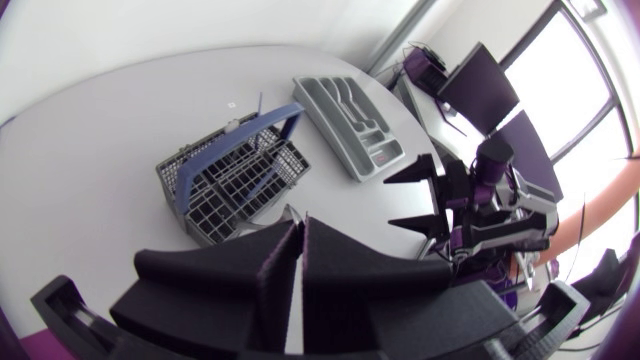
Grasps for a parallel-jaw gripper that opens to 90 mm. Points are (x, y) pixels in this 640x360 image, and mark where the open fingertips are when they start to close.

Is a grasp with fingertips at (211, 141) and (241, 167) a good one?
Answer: Yes

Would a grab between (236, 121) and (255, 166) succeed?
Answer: Yes

